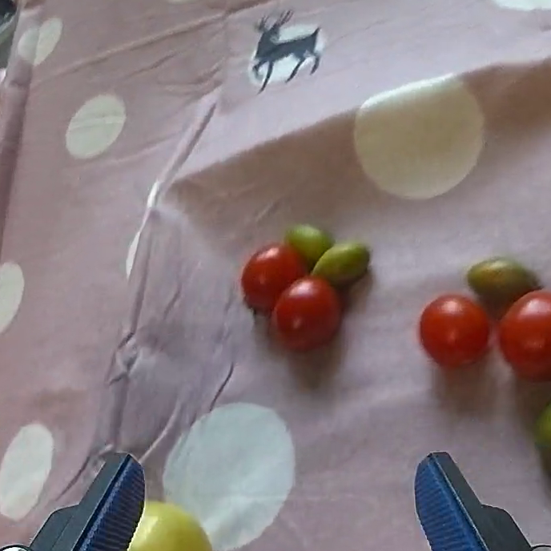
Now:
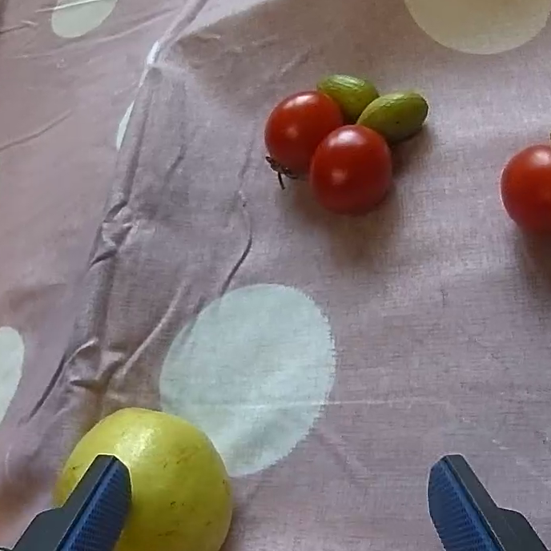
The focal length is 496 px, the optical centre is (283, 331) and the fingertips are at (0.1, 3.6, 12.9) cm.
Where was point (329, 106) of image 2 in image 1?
[290, 259]
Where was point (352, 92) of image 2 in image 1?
[310, 242]
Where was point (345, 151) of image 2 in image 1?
[301, 301]
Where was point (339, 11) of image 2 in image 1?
[303, 162]
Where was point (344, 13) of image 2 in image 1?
[307, 164]
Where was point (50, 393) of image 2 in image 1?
[75, 484]
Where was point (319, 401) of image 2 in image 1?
[282, 496]
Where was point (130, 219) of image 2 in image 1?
[137, 347]
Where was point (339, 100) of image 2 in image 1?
[300, 250]
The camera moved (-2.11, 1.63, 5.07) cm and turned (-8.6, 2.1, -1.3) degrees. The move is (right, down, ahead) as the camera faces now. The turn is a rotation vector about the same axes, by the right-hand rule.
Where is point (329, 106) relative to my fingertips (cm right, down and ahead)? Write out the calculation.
Match in image 1: (290, 259)
Lens distortion: too large to triangulate
Depth ≈ 17.2 cm
Right of the camera ≈ 1.7 cm
Down from the camera ≈ -8.4 cm
Offset = (right, down, depth) - fingertips = (1.7, -8.4, 17.2) - (0.1, 3.6, 12.9) = (1.6, -12.0, 4.3) cm
Between the fingers? no
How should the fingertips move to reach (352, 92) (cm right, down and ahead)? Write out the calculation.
Match in image 1: (310, 242)
Lens distortion: too large to triangulate
Depth ≈ 17.5 cm
Right of the camera ≈ 2.7 cm
Down from the camera ≈ -9.3 cm
Offset = (right, down, depth) - fingertips = (2.7, -9.3, 17.5) - (0.1, 3.6, 12.9) = (2.6, -12.9, 4.6) cm
Between the fingers? no
